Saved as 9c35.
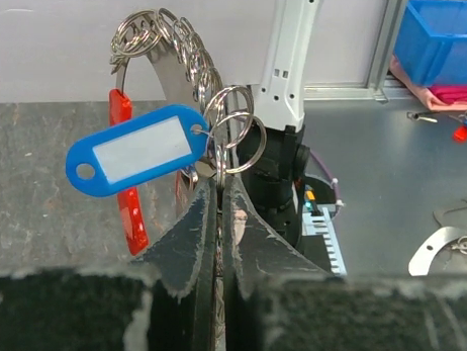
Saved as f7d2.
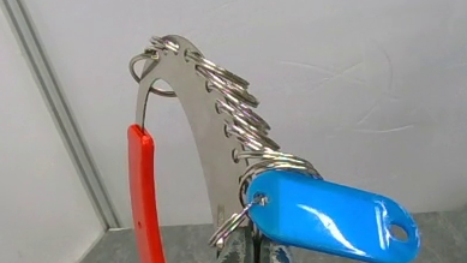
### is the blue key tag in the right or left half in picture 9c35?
Left.

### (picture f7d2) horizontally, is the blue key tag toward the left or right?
Right.

